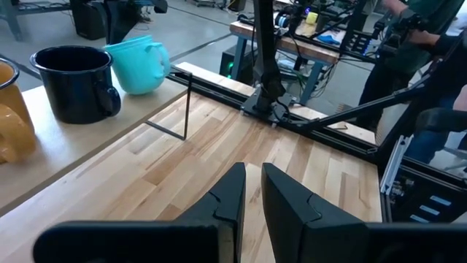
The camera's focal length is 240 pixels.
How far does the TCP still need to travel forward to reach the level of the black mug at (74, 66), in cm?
~29.8 cm
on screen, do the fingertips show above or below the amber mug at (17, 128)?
Below
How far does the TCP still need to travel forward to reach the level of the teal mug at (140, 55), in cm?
~33.8 cm
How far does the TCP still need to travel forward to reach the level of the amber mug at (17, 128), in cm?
~13.9 cm
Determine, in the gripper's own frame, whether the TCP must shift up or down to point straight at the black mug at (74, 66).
Up
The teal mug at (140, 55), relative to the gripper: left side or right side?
Left
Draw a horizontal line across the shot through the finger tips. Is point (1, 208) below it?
Yes
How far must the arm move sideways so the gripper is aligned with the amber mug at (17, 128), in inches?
Left: 9.6 in
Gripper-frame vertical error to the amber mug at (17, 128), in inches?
Down: 1.0 in
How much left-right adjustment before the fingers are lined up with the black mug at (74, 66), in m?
Left: 0.274 m
